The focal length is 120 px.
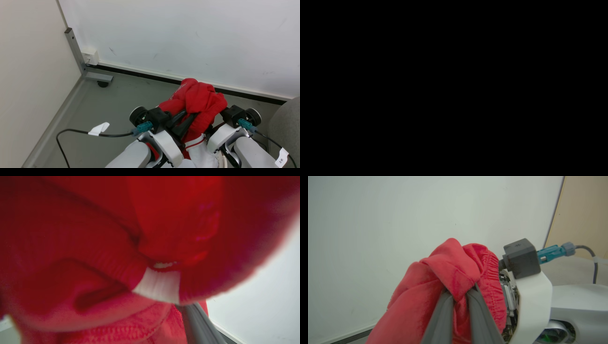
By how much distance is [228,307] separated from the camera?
563 mm

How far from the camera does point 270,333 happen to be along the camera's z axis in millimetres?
452

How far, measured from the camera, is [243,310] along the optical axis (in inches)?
20.23

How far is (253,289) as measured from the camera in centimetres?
46.0

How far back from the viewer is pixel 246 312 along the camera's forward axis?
50.7 centimetres

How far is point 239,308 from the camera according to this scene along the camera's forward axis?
526mm

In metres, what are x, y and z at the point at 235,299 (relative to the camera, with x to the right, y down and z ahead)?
(0.405, 0.145, 0.529)

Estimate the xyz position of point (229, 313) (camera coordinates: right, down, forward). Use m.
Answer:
(0.407, 0.225, 0.569)

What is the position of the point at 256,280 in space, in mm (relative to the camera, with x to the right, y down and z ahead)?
(432, 47, 444)

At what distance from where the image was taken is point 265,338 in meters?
0.473

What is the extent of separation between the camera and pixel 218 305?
0.599 meters

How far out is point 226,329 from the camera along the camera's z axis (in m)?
0.605
